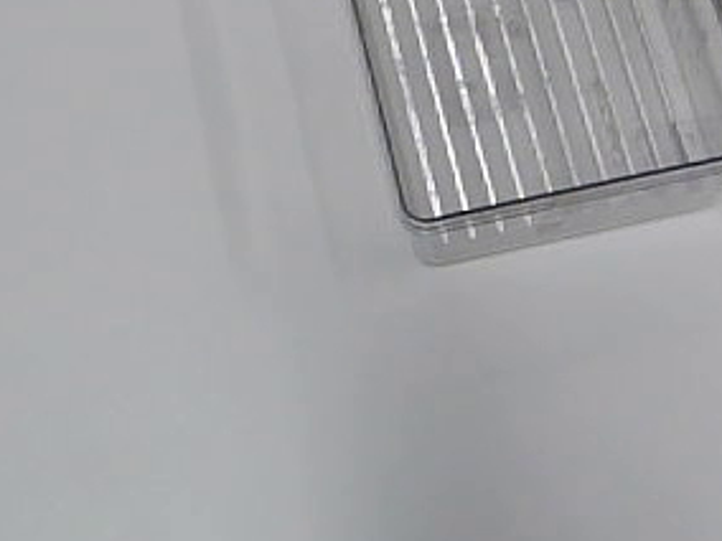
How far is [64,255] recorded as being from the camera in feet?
1.57

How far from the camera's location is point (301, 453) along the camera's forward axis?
44.4 centimetres

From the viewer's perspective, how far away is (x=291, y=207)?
48.3 centimetres

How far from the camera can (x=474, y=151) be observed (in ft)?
1.60

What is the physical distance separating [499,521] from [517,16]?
20.7 cm

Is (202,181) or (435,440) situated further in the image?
(202,181)

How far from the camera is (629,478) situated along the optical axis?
1.424ft

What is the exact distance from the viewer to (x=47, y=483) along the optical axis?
0.44 m

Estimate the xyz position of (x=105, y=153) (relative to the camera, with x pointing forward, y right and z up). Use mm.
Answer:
(495, -98, 45)

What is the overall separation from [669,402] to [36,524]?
0.23m

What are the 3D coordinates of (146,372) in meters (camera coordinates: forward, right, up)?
(0.459, -0.078, -0.037)

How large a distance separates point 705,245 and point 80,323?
0.23 metres

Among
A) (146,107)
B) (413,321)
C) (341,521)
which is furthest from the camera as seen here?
(146,107)

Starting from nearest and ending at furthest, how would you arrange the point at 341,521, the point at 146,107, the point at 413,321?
the point at 341,521 < the point at 413,321 < the point at 146,107

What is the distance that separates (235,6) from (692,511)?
0.880ft

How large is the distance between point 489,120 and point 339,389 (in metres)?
0.12

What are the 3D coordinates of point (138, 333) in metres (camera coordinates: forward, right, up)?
(0.465, -0.081, -0.024)

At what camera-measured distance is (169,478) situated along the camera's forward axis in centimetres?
44.3

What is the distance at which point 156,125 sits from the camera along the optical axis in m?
0.50

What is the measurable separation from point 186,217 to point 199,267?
22mm

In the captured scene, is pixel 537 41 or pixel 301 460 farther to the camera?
pixel 537 41

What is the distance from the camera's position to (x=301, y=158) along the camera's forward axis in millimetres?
491

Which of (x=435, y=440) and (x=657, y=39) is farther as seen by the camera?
(x=657, y=39)
